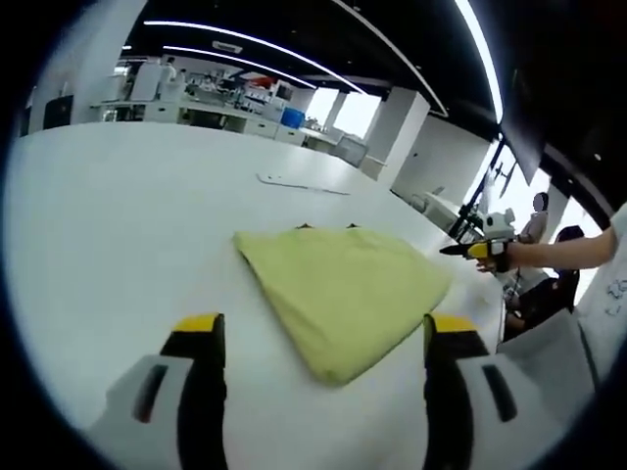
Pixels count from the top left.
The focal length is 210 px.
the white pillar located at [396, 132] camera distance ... 3.98 m
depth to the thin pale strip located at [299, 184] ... 0.52 m
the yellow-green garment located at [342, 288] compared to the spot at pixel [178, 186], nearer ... The yellow-green garment located at [342, 288]
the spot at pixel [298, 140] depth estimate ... 2.45 m
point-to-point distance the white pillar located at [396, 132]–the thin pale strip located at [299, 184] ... 4.33 m
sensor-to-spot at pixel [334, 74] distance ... 4.57 m
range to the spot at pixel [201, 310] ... 0.15 m
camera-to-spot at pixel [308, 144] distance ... 3.37 m
